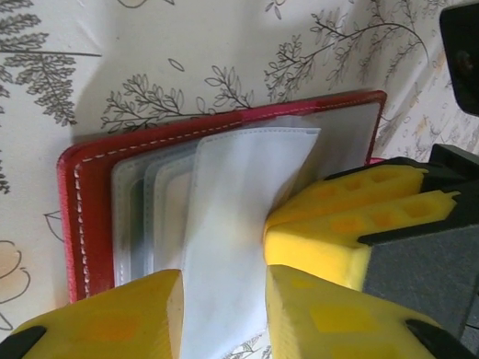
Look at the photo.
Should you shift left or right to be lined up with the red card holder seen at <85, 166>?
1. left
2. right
1
